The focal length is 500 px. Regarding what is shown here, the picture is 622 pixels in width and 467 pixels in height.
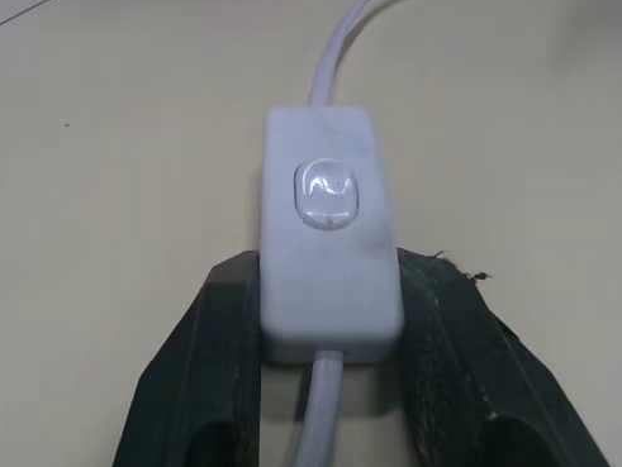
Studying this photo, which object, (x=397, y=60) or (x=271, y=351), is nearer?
(x=271, y=351)

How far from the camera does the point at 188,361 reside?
0.213ft

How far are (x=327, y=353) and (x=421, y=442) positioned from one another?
2.1cm

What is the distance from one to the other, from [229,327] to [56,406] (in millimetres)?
42

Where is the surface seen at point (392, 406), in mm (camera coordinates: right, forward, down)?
(14, 89, 31)

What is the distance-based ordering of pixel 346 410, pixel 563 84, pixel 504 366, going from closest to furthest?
pixel 504 366
pixel 346 410
pixel 563 84

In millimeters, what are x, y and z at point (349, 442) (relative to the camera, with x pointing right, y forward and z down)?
(6, 84, 35)

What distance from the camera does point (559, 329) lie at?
0.325ft

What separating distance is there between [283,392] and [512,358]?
41 mm

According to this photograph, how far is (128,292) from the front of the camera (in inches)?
4.04

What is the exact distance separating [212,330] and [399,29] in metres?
0.137

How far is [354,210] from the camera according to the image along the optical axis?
0.087 metres

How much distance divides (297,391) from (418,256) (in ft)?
0.107

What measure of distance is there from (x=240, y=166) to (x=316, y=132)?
3.2 centimetres

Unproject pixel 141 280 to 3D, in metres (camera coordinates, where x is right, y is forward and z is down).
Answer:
(-0.036, 0.105, 0.010)

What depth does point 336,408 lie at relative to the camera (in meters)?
0.079

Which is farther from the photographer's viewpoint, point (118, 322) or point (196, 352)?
point (118, 322)

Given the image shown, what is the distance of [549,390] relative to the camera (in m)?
0.064

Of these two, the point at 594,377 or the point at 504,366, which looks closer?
the point at 504,366

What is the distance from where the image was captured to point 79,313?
99 millimetres

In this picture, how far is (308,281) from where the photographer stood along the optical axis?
0.081m

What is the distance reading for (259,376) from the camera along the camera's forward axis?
0.256 feet

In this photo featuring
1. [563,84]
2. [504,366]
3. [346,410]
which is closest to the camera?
[504,366]
